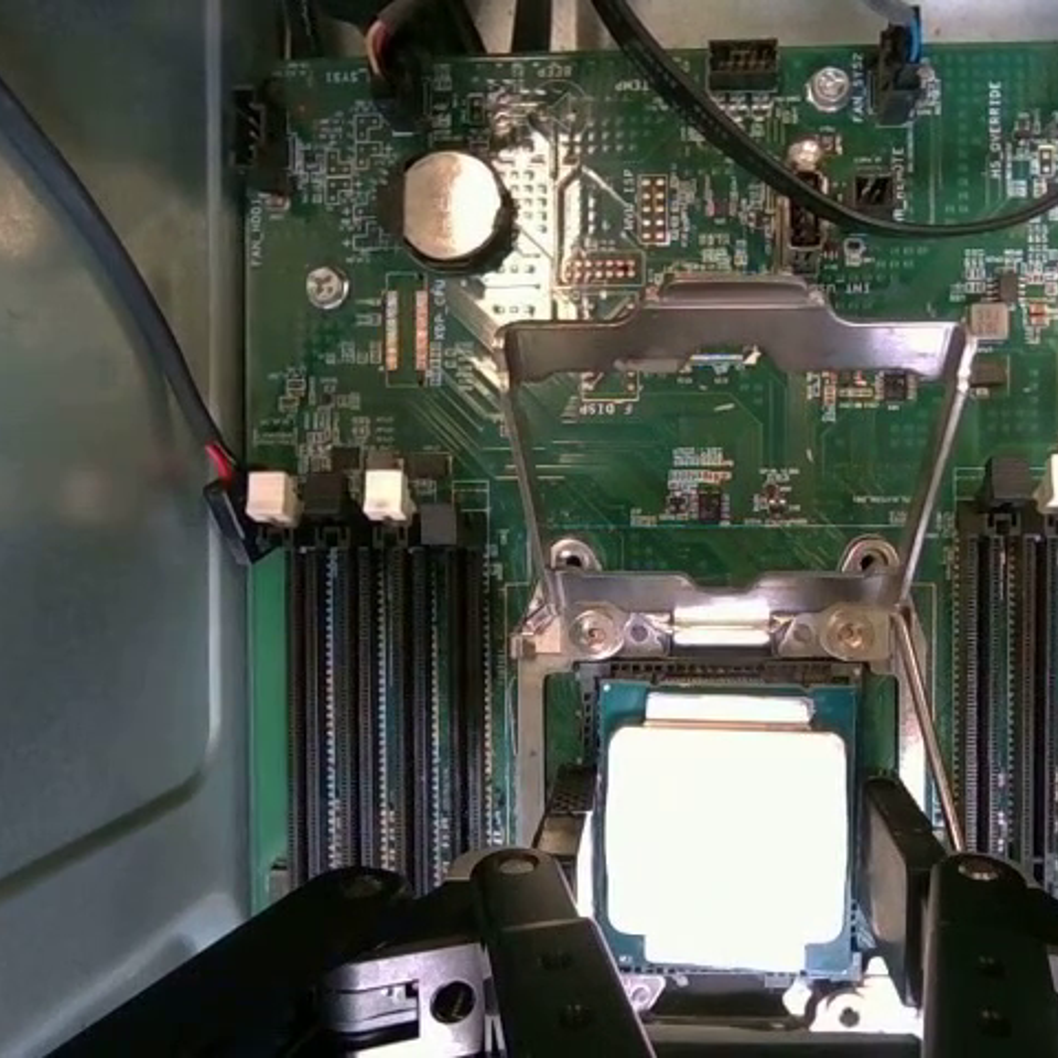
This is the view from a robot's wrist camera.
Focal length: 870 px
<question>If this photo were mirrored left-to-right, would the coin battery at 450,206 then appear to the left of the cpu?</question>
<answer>No.</answer>
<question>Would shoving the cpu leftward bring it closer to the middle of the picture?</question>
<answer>Yes.</answer>
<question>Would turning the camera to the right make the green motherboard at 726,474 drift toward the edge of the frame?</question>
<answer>No.</answer>
